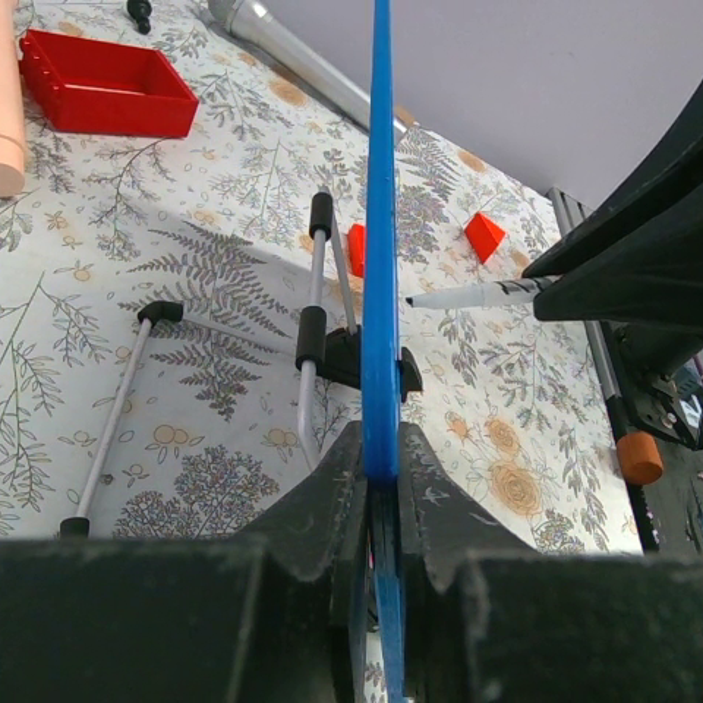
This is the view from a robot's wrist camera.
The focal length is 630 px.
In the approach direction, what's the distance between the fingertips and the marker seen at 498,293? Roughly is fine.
0.10 meters

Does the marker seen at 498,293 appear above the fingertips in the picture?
Yes

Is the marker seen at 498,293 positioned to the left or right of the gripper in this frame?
Right

